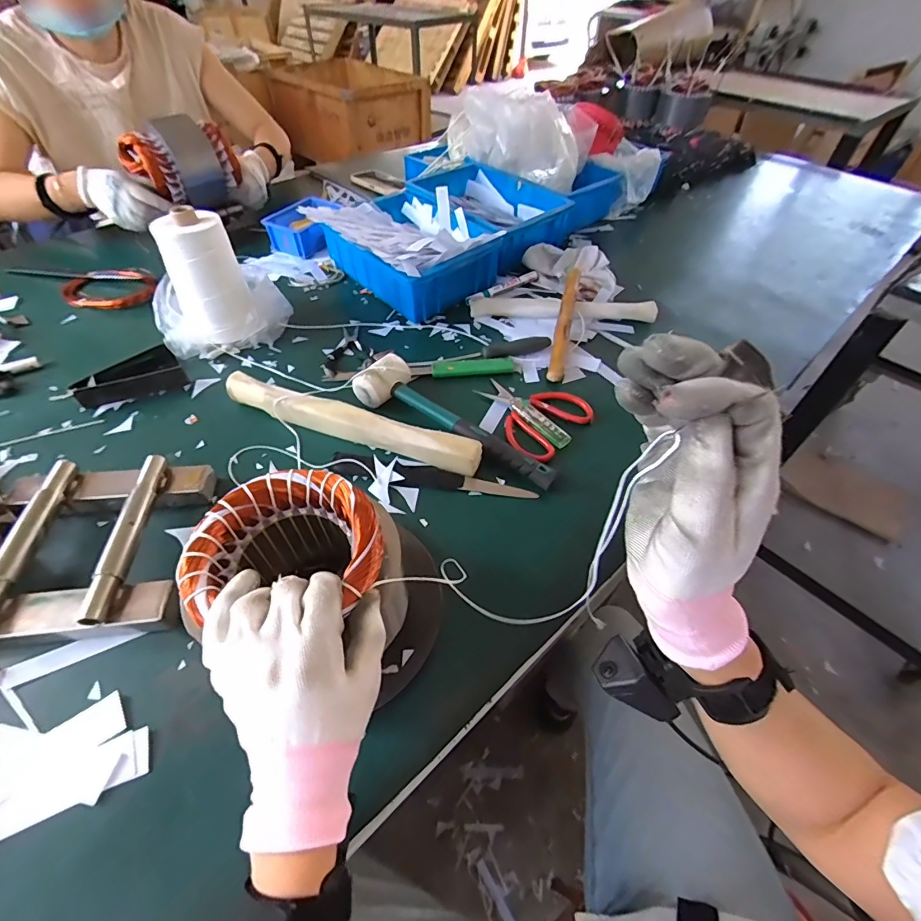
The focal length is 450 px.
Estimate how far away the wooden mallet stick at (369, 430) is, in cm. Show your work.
Edge pixels: (226, 386), (480, 461)
Actual size across the view ~ 33.0 cm
Apparent size = sqrt((480 - 226)**2 + (461 - 386)**2) = 265 px
Distance from the camera = focal length * actual size / apparent size = 450 * 33.0 / 265 = 56.0 cm
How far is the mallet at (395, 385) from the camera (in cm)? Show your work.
Edge pixels: (371, 363), (545, 492)
Actual size across the view ~ 27.1 cm
Apparent size = sqrt((545 - 371)**2 + (492 - 363)**2) = 217 px
Distance from the camera = focal length * actual size / apparent size = 450 * 27.1 / 217 = 56.2 cm
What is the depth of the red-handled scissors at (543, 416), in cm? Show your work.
Edge pixels: (493, 380), (559, 450)
Actual size across the view ~ 12.8 cm
Apparent size = sqrt((559 - 493)**2 + (450 - 380)**2) = 96 px
Distance from the camera = focal length * actual size / apparent size = 450 * 12.8 / 96 = 60.0 cm
